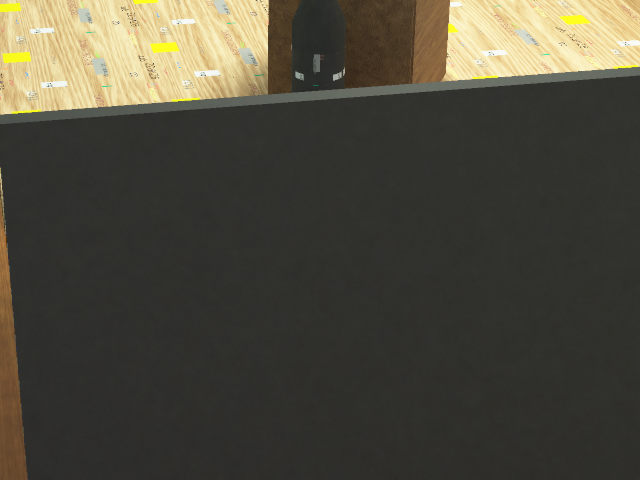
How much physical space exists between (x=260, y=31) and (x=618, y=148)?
1.315m

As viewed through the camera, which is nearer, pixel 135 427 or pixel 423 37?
pixel 135 427

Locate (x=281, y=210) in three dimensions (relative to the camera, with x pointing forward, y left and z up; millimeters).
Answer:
(1385, 34, 26)

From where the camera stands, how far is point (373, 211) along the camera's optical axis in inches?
55.40

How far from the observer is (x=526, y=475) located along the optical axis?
159.6cm

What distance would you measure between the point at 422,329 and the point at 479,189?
15.2cm

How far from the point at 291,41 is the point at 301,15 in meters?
0.122

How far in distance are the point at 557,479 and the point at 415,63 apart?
0.829 m

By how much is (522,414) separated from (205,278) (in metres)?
0.372

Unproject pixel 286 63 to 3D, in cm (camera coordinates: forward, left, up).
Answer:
(229.6, 4.9, 26.1)

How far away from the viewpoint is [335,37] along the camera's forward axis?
216.3 cm

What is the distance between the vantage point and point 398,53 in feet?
7.344

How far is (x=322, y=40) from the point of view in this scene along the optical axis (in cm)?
215.7

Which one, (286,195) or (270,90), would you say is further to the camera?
(270,90)

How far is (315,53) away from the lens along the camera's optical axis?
7.105ft

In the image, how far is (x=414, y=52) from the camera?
223.9 centimetres

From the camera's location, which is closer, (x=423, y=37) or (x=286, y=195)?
(x=286, y=195)

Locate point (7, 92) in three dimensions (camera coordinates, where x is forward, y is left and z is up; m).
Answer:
(2.411, 0.484, 0.229)

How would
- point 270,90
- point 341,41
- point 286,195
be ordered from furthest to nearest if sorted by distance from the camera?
point 270,90 → point 341,41 → point 286,195

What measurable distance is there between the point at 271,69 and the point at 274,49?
3.2 cm

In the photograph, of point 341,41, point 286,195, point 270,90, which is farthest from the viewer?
point 270,90

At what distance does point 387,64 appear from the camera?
2251mm

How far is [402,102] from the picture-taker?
4.470ft
